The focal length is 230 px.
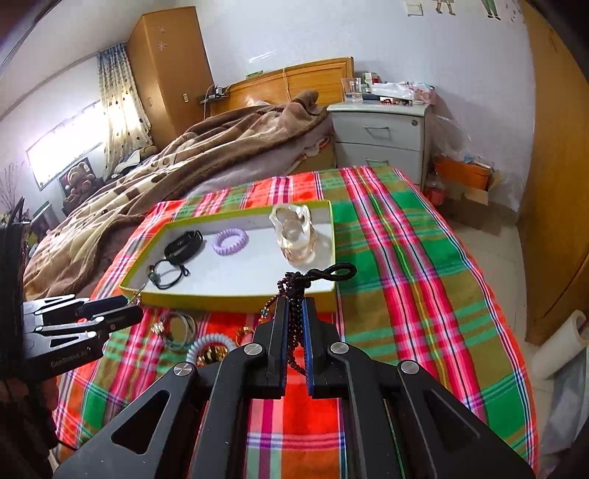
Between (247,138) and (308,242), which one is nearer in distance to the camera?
(308,242)

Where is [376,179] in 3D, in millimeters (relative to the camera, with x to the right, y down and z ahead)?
(150, -122, 376)

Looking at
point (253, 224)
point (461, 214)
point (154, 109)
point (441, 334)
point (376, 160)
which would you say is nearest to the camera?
point (441, 334)

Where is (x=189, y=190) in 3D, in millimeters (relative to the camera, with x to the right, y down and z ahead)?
(-303, -166, 601)

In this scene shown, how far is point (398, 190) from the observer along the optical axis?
334 mm

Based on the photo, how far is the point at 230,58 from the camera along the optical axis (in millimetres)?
1414

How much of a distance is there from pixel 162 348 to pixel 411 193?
40.0cm

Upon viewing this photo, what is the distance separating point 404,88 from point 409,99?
11.1 centimetres

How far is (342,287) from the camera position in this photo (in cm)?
21.9

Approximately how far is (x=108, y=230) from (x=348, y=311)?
615mm

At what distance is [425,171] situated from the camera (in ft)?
2.61

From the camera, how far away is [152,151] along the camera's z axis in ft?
6.38

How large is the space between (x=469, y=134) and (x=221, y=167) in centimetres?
118.9

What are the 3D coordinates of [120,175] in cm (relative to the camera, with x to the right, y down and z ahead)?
(-173.4, -72.7, 170.8)

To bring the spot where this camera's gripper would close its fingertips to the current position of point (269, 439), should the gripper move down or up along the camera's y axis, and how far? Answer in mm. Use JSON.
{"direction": "down", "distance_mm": 105}

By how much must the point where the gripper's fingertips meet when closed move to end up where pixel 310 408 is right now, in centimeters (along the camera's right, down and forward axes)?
(1.2, 8.3, 0.9)

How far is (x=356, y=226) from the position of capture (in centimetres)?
29.1

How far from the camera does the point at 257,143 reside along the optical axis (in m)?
0.72

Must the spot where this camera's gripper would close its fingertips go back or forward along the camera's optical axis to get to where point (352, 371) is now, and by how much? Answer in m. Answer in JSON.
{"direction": "back", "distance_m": 0.066}

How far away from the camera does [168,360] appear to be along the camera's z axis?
7.27 inches

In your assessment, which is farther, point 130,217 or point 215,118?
point 215,118

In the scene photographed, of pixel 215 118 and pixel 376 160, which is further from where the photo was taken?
pixel 215 118

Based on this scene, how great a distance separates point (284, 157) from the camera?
2.478 ft

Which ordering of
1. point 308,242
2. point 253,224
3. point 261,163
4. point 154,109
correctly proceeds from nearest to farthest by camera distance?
point 308,242, point 253,224, point 261,163, point 154,109

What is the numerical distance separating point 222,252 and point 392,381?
264 mm

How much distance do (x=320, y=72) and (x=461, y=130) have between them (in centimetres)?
83.9

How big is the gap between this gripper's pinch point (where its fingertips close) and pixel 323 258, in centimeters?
13.3
